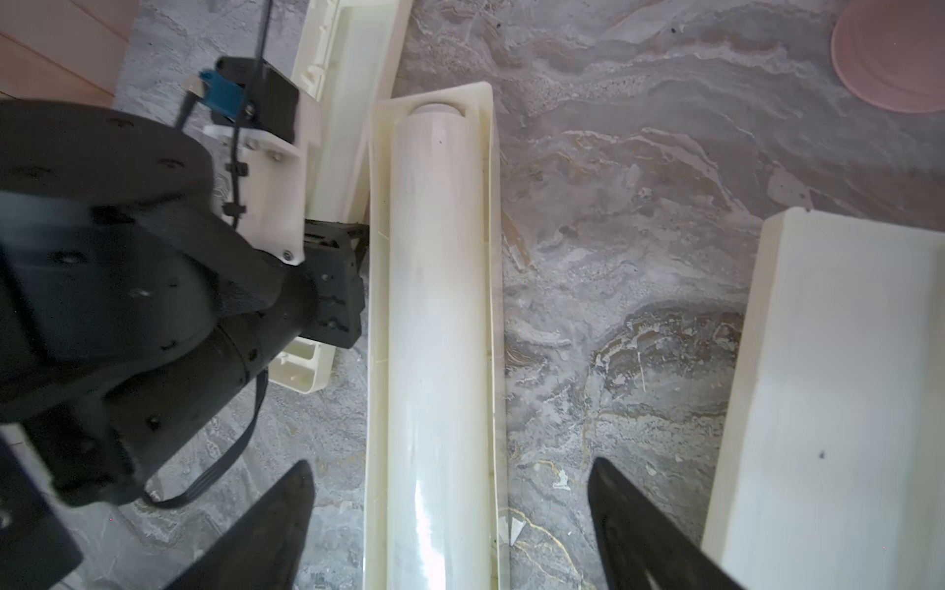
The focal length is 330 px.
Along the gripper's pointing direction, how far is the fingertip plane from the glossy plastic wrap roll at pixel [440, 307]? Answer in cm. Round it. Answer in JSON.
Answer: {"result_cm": 11}
